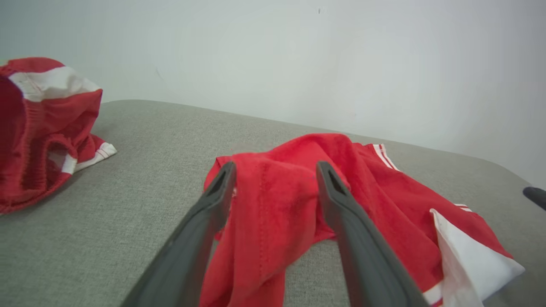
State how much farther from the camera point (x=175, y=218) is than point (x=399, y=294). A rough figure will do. 14 centimetres
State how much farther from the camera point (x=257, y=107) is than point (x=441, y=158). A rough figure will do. 15 centimetres
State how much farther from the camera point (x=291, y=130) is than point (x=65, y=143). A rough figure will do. 21 centimetres
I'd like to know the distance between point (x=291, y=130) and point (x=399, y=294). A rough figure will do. 36 centimetres
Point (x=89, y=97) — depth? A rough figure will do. 23 centimetres
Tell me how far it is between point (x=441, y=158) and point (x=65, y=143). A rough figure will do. 60 centimetres
